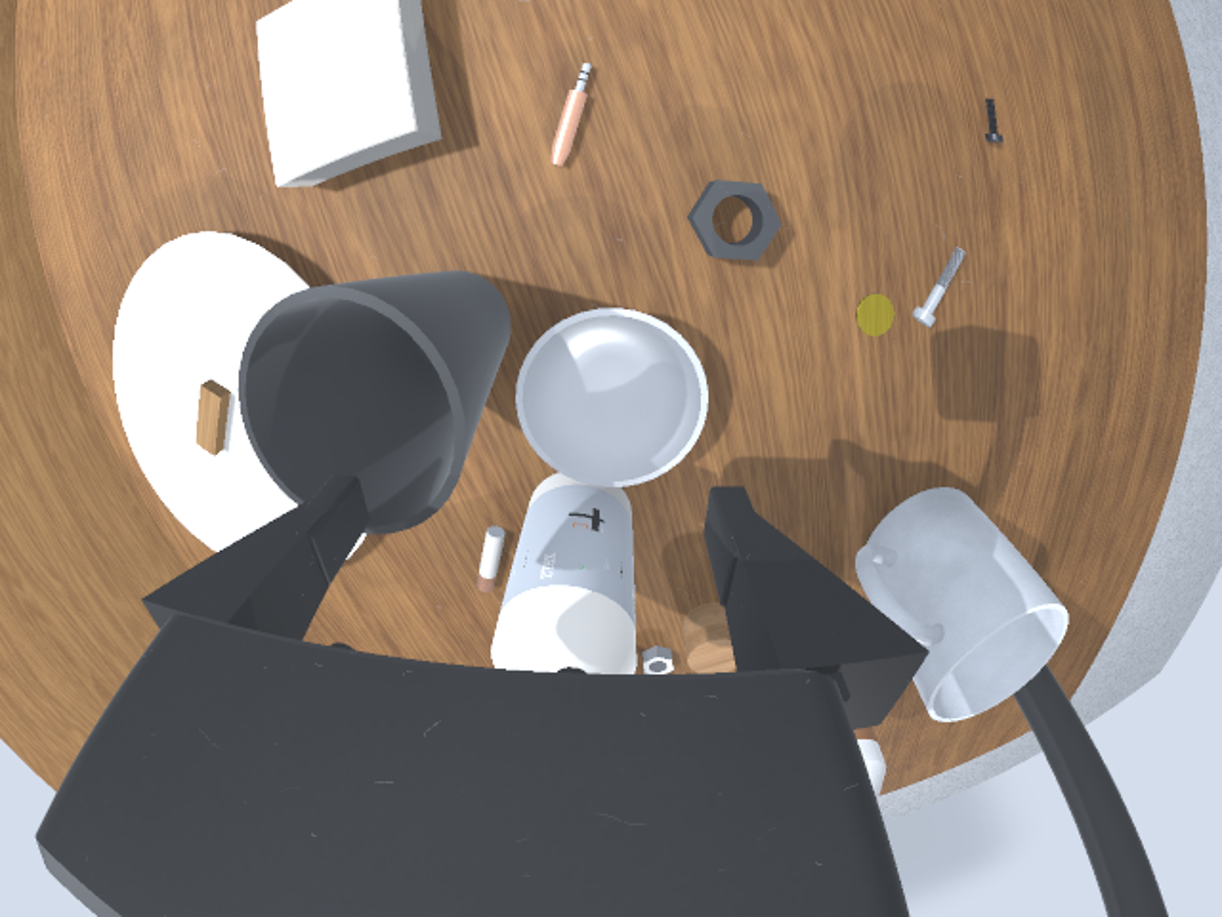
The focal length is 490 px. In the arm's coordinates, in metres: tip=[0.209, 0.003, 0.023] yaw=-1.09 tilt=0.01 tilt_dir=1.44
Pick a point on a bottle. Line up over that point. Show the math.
Bottle: pixel (571, 583)
Where the gripper would land: (565, 376)
Gap right in the image ≈ 0.009 m
Gap up in the image ≈ -0.052 m
Image right, in the arm's axes = (cos(yaw), sin(yaw)) = (cos(-1.09), sin(-1.09)) = (0.462, -0.887)
Image up, in the arm's axes = (-sin(yaw), cos(yaw)) = (0.887, 0.462)
Move = gap right × image right + gap up × image up = 0.009 × (0.462, -0.887) + (-0.052) × (0.887, 0.462) = (-0.042, -0.032) m
Target = tip + move = (0.209, 0.003) + (-0.042, -0.032) = (0.167, -0.029) m
Length of the move = √((-0.042)² + (-0.032)²) = 0.053 m
Lined up to begin with (within 0.02 m)? 0.053 ≥ 0.02, so no
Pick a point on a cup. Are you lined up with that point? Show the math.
Cup: pixel (375, 388)
Where the gripper would land: (565, 376)
Gap right in the image ≈ -0.073 m
Gap up in the image ≈ 0.009 m (measured parallel to the ground, though from here the point appears below the landing spot)
Image right, in the arm's axes = (cos(yaw), sin(yaw)) = (cos(-1.09), sin(-1.09)) = (0.462, -0.887)
Image up, in the arm's axes = (-sin(yaw), cos(yaw)) = (0.887, 0.462)
Move = gap right × image right + gap up × image up = -0.073 × (0.462, -0.887) + 0.009 × (0.887, 0.462) = (-0.026, 0.069) m
Target = tip + move = (0.209, 0.003) + (-0.026, 0.069) = (0.183, 0.072) m
Length of the move = √((-0.026)² + 0.069²) = 0.074 m
Lined up (within 0.02 m)? 0.074 ≥ 0.02, so no
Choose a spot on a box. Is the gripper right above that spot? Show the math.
Box: pixel (344, 85)
Where the gripper would land: (565, 376)
Gap right in the image ≈ -0.087 m
Gap up in the image ≈ 0.136 m
Image right, in the arm's axes = (cos(yaw), sin(yaw)) = (cos(-1.09), sin(-1.09)) = (0.462, -0.887)
Image up, in the arm's axes = (-sin(yaw), cos(yaw)) = (0.887, 0.462)
Move = gap right × image right + gap up × image up = -0.087 × (0.462, -0.887) + 0.136 × (0.887, 0.462) = (0.080, 0.140) m
Target = tip + move = (0.209, 0.003) + (0.080, 0.140) = (0.289, 0.143) m
Length of the move = √(0.080² + 0.140²) = 0.161 m
Lined up (within 0.02 m)? 0.161 ≥ 0.02, so no
